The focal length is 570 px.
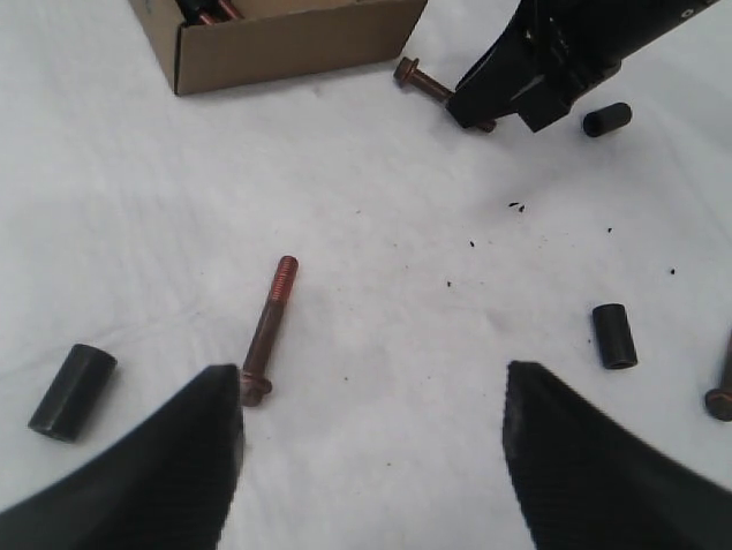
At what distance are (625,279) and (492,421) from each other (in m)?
0.14

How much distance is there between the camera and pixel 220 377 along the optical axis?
108mm

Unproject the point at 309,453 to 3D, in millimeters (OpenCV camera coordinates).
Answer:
(-25, 78, 253)

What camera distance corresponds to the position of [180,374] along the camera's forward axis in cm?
24.8

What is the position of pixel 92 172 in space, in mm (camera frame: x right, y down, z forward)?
(-130, -49, 271)

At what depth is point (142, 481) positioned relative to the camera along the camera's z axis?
76mm

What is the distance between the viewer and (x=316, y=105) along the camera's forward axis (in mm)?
333

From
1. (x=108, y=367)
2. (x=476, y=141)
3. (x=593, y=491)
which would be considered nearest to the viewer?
(x=593, y=491)

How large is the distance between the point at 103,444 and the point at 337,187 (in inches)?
6.62

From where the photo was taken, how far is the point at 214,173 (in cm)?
29.3

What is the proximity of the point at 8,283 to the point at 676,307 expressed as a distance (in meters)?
0.37

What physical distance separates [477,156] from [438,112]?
39 mm

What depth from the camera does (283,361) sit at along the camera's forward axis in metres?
0.27

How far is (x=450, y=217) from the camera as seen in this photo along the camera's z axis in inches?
13.10

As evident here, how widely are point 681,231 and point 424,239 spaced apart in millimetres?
200

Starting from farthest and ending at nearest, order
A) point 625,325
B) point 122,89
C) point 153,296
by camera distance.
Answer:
point 625,325 → point 122,89 → point 153,296

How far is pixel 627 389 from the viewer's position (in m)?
0.32

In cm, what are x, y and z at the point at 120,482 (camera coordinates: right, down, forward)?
(-3.2, 2.7, 7.6)

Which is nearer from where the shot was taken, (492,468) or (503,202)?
(492,468)

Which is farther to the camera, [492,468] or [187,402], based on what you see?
[492,468]

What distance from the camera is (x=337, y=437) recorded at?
0.851ft

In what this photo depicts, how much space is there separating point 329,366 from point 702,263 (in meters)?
0.28

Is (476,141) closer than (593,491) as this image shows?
No
